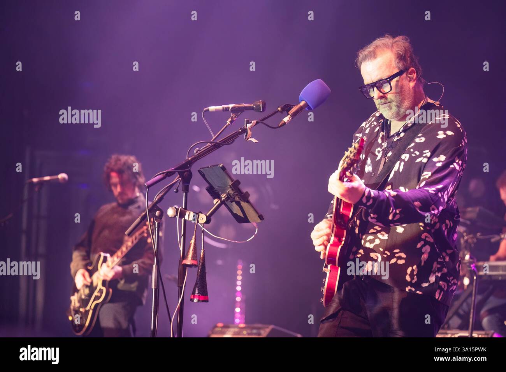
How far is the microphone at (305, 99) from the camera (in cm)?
267.6
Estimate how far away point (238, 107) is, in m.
2.660
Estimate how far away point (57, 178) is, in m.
4.668
